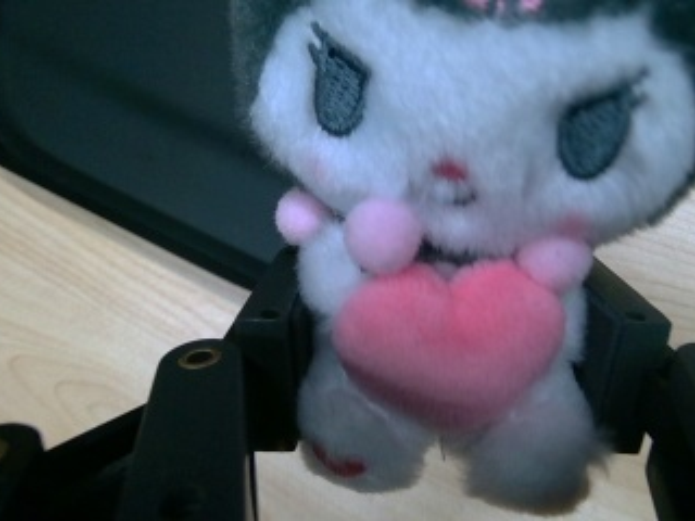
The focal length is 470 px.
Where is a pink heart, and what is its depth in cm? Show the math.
Pixel: (448, 341)
Endpoints: (375, 278), (522, 390)
Size in pixels = √((522 - 375)² + (390 - 278)²) = 185 px
Actual size ≈ 2.7 cm
Distance = focal length · actual size / size in pixels = 470 · 2.7 / 185 = 6.9 cm
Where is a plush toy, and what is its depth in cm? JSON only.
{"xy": [489, 131], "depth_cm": 6.1}
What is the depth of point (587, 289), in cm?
8.5
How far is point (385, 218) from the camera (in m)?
0.067
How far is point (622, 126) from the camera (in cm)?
6.1
